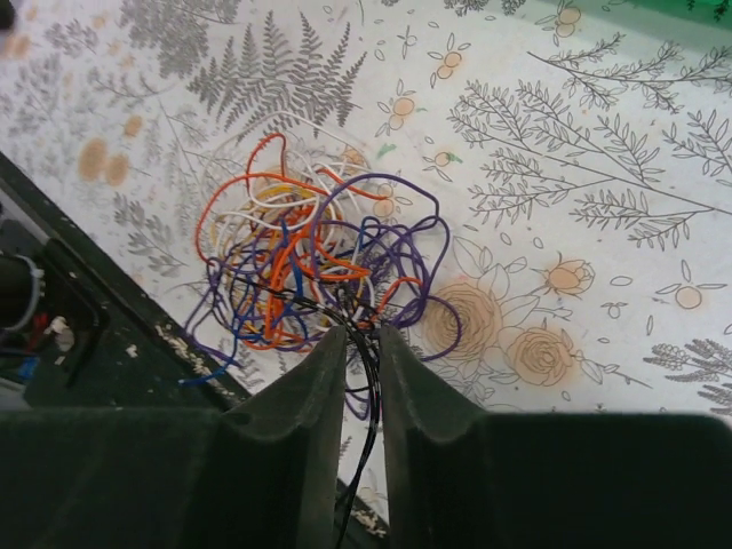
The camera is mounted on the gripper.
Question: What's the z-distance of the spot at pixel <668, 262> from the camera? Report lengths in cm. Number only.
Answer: 19.1

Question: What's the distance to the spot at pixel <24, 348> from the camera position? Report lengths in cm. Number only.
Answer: 39.5

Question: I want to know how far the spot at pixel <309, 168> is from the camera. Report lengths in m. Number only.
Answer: 0.284

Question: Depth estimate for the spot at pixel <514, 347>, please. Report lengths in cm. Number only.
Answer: 21.4

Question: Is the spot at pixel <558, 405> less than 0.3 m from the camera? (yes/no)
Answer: yes

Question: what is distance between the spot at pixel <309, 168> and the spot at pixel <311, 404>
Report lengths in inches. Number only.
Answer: 8.8

